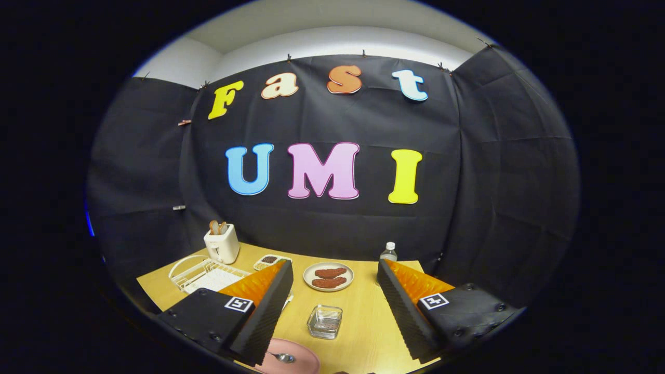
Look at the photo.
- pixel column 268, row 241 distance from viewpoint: 86.8 centimeters.
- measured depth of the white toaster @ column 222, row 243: 57.7 centimeters.
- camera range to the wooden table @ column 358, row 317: 38.1 centimeters.
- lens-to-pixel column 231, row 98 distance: 77.6 centimeters.
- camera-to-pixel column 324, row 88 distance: 73.4 centimeters.
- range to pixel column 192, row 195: 84.3 centimeters.
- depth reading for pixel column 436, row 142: 74.7 centimeters.
